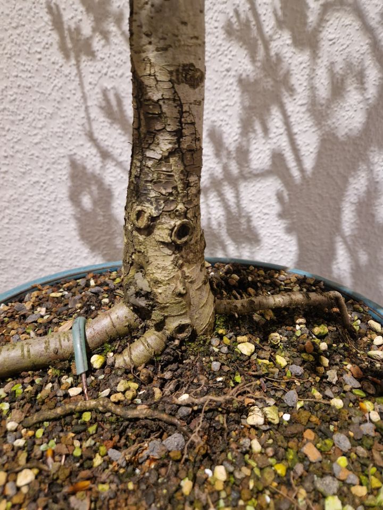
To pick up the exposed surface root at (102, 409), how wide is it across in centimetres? About 0.7 centimeters
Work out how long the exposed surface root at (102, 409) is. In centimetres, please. About 7.5 centimeters
